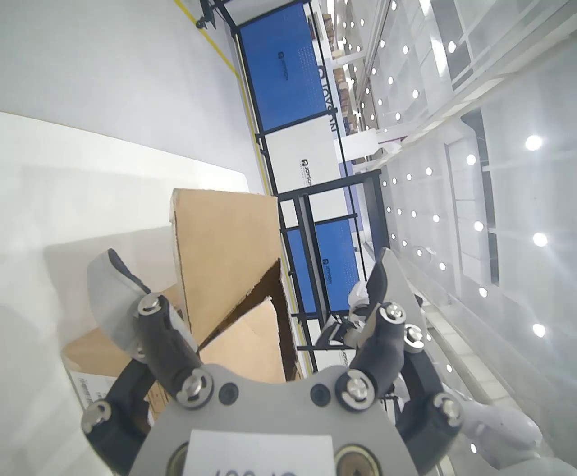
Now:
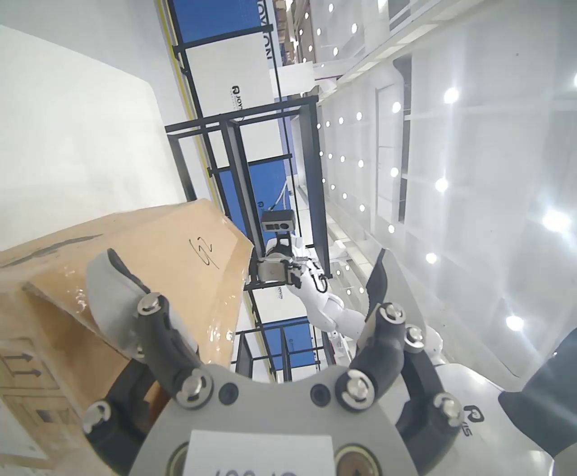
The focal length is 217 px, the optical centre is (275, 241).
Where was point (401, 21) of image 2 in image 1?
[464, 80]
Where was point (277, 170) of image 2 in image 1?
[343, 227]
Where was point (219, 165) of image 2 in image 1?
[287, 225]
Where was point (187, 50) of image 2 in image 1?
[266, 136]
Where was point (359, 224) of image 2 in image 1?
[440, 285]
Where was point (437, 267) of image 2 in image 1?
[548, 342]
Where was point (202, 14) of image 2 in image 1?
[278, 107]
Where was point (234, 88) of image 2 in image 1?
[303, 161]
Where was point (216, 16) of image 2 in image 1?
[289, 107]
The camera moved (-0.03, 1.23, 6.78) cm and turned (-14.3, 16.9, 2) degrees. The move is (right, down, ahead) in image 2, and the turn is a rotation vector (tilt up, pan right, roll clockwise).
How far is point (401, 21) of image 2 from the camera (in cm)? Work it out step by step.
In image 1: (464, 80)
Lens distortion: too large to triangulate
Depth ≈ 337.5 cm
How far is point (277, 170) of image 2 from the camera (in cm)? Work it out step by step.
In image 1: (343, 227)
Lens distortion: small
Without the rotation = (343, 227) rotated by (14.3, -16.9, -2) degrees = (277, 171)
Parallax in y = 171 − 170 = 1 px, too small to triangulate
Depth ≈ 295.2 cm
